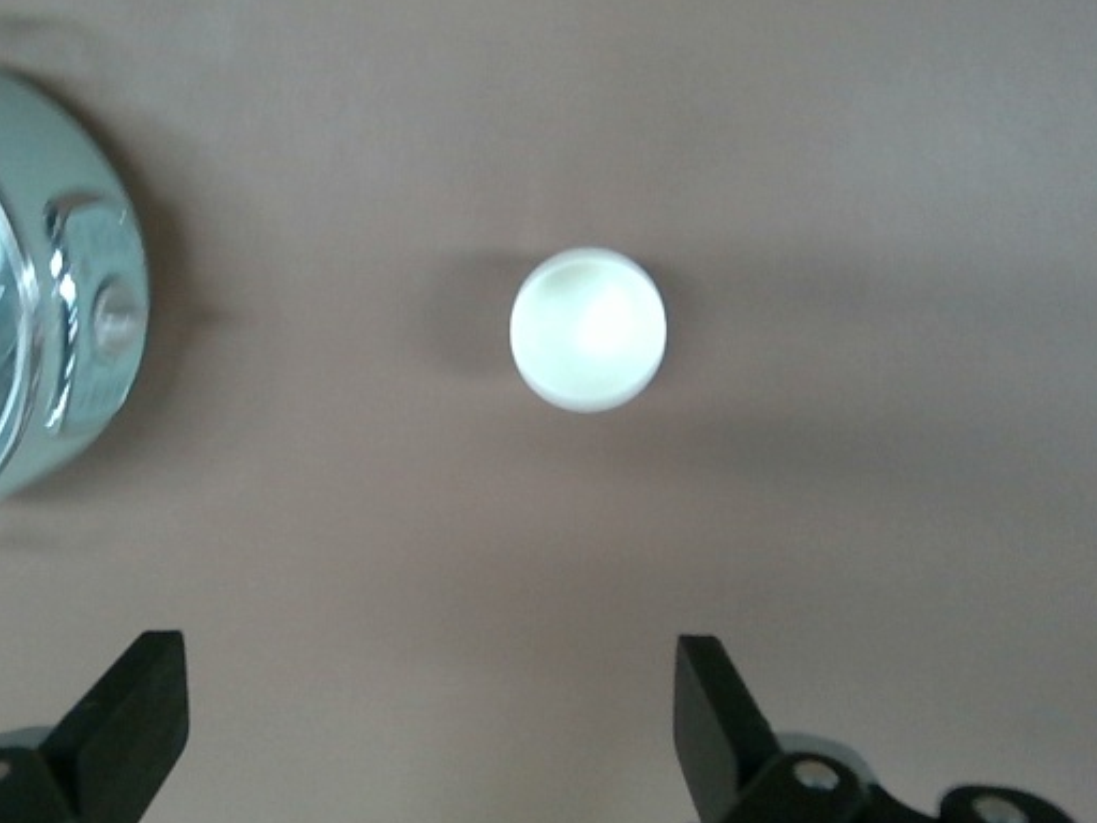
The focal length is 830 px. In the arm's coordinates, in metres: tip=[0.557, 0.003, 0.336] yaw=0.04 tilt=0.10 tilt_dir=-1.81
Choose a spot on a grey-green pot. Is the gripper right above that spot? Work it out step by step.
Grey-green pot: at (71, 268)
Going straight down, the gripper lands at: (480, 365)
Error right in the image ≈ -0.187 m
Error up in the image ≈ 0.070 m
Image right, in the arm's axes = (cos(yaw), sin(yaw)) = (cos(0.04), sin(0.04)) = (0.999, 0.040)
Image up, in the arm's axes = (-sin(yaw), cos(yaw)) = (-0.040, 0.999)
Move = error right × image right + error up × image up = -0.187 × (0.999, 0.040) + 0.070 × (-0.040, 0.999) = (-0.190, 0.062) m
Target = tip + move = (0.557, 0.003) + (-0.190, 0.062) = (0.367, 0.065) m
Length of the move = √((-0.190)² + 0.062²) = 0.200 m
Lined up (within 0.02 m)? 0.200 ≥ 0.02, so no
